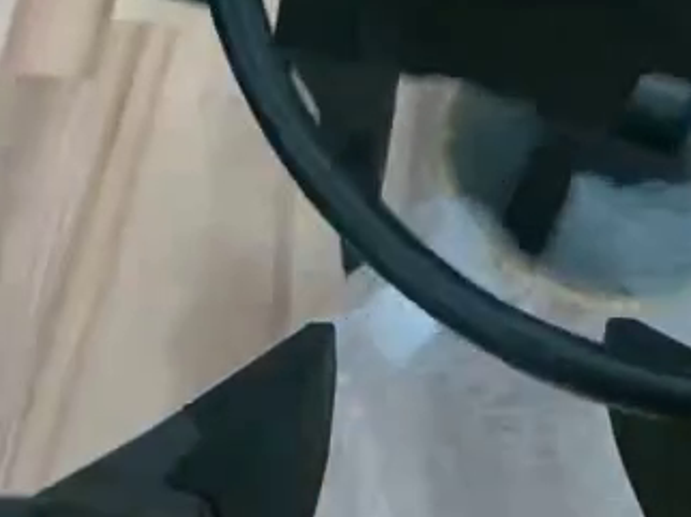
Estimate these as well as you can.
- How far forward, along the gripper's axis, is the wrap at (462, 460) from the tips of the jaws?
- 4.4 inches
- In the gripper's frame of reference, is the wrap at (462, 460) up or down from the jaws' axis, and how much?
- down: 4.4 inches
